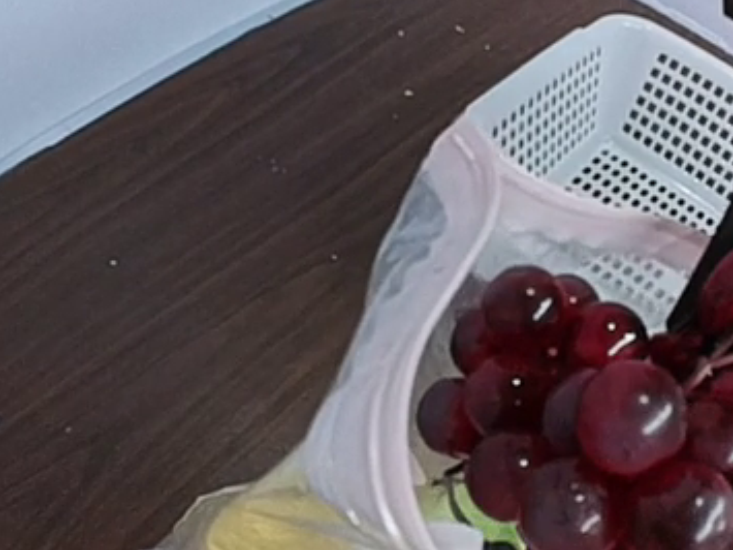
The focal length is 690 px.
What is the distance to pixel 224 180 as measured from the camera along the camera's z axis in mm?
510

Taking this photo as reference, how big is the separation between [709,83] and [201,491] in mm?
458

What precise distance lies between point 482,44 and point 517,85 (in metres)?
0.214

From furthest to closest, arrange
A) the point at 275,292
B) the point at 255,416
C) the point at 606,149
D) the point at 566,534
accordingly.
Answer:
the point at 606,149
the point at 275,292
the point at 255,416
the point at 566,534

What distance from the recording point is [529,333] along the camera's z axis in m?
0.147

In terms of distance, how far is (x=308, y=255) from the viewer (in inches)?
18.73

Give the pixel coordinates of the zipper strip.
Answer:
(389, 335)

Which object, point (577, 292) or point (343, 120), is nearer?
point (577, 292)

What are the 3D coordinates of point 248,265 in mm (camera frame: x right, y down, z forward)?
(-80, -6, 470)

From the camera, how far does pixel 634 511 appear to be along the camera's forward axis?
4.35 inches

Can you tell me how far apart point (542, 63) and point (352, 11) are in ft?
0.869

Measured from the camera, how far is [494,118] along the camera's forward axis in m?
0.422

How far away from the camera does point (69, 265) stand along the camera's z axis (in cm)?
46.1

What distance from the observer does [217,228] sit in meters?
0.486

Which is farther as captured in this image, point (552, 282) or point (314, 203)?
point (314, 203)

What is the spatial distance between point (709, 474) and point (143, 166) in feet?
1.583

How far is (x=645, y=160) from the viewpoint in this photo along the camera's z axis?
21.03 inches

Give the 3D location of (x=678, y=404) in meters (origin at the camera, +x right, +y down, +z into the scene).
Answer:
(0.053, 0.023, 0.110)
